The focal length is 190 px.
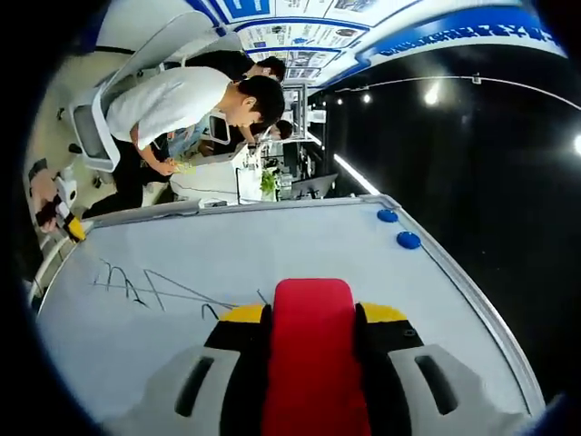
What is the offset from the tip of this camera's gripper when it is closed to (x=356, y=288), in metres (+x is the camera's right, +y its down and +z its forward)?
(0.027, -0.003, 0.011)

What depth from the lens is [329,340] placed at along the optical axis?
0.086 meters

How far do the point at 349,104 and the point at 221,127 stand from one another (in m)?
2.819

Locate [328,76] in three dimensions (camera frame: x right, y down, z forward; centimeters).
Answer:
(42.4, -291.6, 309.1)

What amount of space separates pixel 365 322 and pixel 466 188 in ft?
6.683

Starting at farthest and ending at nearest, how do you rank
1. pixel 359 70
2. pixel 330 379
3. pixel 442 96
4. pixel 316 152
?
pixel 316 152 > pixel 359 70 > pixel 442 96 > pixel 330 379

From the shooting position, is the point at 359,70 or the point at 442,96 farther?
the point at 359,70

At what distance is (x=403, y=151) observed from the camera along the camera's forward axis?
7.437 ft

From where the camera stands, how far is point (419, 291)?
12.9 cm

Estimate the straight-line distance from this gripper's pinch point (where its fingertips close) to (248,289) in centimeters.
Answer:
5.8

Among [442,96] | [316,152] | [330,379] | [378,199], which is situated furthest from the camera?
[316,152]

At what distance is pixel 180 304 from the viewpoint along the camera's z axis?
0.118 m

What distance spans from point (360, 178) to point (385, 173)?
60.6 cm

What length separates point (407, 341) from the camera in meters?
0.063

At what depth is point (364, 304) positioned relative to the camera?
99mm

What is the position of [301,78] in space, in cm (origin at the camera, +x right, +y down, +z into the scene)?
(-11.4, -298.2, 324.1)

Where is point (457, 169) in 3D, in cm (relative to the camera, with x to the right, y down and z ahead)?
(151.8, -51.7, 146.1)

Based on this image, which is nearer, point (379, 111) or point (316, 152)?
point (379, 111)

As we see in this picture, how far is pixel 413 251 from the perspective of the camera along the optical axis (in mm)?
172

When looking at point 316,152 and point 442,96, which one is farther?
point 316,152

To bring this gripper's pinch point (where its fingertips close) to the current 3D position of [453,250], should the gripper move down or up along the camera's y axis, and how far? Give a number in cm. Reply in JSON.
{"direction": "down", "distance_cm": 26.0}

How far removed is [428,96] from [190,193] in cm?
285.1

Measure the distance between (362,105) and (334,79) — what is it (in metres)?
1.010

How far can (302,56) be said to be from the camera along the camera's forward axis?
1828mm

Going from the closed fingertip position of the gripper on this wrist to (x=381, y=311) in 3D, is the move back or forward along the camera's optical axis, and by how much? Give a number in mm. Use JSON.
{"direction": "back", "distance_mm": 37}

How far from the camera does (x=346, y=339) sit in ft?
0.283

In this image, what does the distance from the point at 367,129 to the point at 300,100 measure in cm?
212.4
